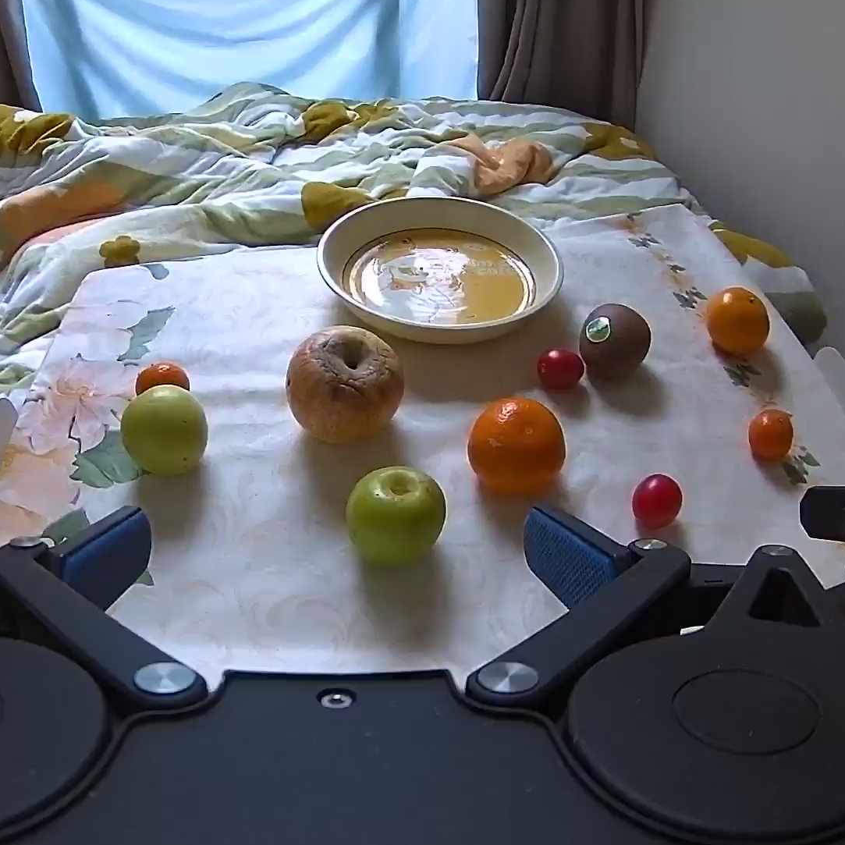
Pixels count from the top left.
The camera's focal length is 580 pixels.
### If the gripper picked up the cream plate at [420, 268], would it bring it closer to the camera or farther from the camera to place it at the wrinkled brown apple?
Closer.

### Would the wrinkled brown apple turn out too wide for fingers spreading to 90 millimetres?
No.

